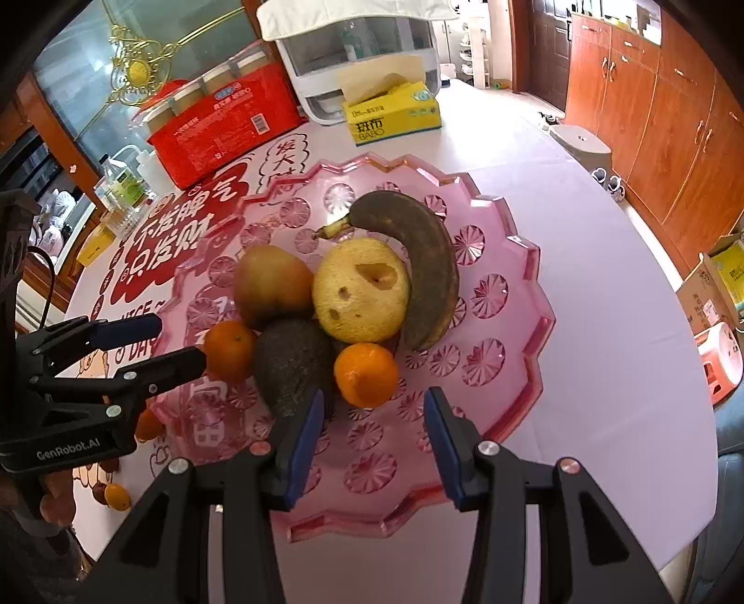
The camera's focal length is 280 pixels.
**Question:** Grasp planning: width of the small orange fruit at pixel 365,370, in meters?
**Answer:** roughly 0.035 m

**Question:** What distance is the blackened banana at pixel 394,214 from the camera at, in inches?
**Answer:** roughly 7.5 in

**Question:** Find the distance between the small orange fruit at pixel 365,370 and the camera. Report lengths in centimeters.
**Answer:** roughly 15.6 cm

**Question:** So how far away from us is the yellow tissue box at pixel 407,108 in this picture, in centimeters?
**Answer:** roughly 31.0 cm

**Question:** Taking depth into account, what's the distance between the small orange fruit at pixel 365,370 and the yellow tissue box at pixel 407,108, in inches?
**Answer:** roughly 14.1 in

